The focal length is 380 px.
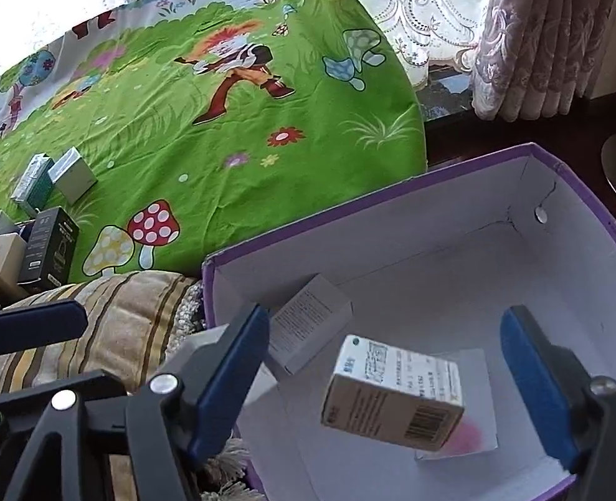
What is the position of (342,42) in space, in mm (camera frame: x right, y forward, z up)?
(30, 376, 227)

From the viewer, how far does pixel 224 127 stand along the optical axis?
1.275 feet

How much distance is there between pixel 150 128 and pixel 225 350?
1.323 feet

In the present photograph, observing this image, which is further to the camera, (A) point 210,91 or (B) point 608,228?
(A) point 210,91

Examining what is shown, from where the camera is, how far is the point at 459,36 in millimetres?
935

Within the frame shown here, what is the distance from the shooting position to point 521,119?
1063 millimetres

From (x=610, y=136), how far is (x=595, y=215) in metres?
1.13

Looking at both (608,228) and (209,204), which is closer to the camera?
(608,228)

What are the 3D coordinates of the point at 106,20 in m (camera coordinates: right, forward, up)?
(-0.448, 0.612, 0.445)

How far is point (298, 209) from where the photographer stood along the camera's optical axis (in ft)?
1.00

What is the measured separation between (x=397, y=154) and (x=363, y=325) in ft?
0.51

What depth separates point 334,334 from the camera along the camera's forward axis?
0.33m

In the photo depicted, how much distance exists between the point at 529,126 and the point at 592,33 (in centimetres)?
39.1

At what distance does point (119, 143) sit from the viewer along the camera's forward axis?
0.42 m

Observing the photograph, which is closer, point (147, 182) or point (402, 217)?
point (402, 217)

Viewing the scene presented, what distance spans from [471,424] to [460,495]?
7.0 centimetres

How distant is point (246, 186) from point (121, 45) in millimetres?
524

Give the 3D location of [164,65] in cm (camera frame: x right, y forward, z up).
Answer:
(-23.5, 51.6, 27.3)

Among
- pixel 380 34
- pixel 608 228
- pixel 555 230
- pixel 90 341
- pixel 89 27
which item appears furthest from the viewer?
pixel 89 27

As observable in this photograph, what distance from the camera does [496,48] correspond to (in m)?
0.81

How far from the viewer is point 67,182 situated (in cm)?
36.1

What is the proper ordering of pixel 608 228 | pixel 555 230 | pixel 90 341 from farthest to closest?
1. pixel 555 230
2. pixel 608 228
3. pixel 90 341

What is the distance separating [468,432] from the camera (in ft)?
0.83
